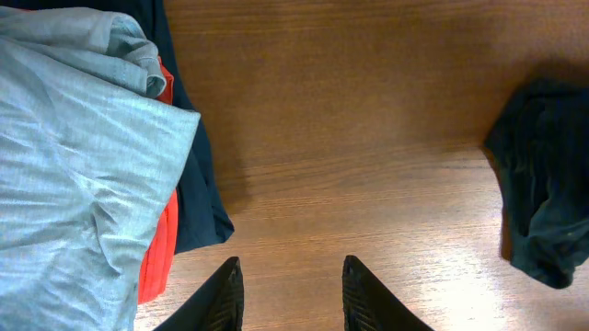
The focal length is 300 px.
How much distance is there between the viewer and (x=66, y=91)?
187 mm

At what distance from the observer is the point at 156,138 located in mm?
210

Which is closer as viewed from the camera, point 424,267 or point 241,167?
point 241,167

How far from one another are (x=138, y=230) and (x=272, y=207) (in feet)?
0.483

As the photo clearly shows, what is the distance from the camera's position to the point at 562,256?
0.344 metres

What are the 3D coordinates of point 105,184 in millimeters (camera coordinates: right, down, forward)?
(-132, 13, 206)

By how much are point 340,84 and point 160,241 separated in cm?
23.3

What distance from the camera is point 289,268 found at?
0.351 metres

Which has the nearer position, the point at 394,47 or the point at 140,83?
the point at 140,83

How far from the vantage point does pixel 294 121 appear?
1.046 feet

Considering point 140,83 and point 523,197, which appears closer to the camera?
point 140,83

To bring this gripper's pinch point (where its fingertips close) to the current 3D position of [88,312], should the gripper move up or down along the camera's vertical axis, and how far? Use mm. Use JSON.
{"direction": "down", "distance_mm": 75}

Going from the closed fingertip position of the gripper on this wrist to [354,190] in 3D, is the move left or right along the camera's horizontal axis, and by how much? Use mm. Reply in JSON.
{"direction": "right", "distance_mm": 67}

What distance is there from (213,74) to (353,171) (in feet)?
0.592

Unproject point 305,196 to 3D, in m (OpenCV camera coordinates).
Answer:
(0.011, 0.034, 0.335)

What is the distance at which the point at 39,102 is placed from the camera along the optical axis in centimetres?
18.5

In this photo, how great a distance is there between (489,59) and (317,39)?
183mm

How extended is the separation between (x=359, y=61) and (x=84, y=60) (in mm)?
238

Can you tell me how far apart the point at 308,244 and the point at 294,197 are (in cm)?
5.9

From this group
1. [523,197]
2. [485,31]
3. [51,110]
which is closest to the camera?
[51,110]

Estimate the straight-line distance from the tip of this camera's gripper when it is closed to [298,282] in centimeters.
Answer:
28.1

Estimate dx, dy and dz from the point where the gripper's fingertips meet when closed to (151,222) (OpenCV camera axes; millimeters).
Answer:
(-108, 9, 130)

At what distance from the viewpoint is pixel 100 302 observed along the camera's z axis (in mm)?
220

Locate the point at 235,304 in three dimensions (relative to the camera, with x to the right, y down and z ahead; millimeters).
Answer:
(-17, 39, 84)

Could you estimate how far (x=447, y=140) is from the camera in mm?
328

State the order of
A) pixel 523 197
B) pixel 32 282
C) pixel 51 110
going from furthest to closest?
pixel 523 197
pixel 32 282
pixel 51 110

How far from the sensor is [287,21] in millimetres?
299
